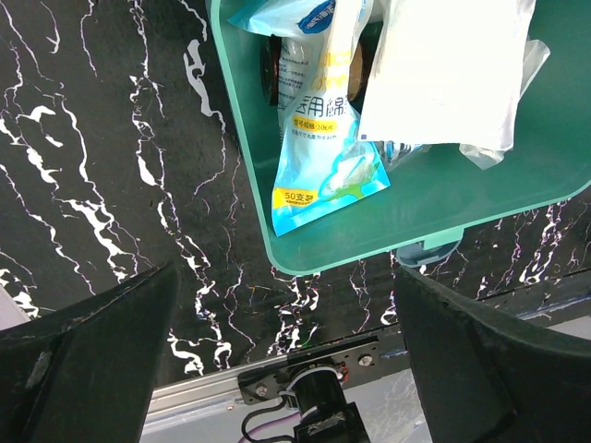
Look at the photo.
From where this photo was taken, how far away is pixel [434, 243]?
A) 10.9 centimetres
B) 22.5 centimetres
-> B
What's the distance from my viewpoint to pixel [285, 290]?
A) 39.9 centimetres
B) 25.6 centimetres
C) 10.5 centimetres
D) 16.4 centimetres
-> A
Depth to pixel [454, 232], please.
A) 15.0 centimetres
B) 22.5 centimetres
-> B
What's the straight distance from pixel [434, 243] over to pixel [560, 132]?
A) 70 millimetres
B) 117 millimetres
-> B
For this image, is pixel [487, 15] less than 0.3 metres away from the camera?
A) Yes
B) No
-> A
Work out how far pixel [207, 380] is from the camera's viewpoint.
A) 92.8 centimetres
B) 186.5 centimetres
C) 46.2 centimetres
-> C
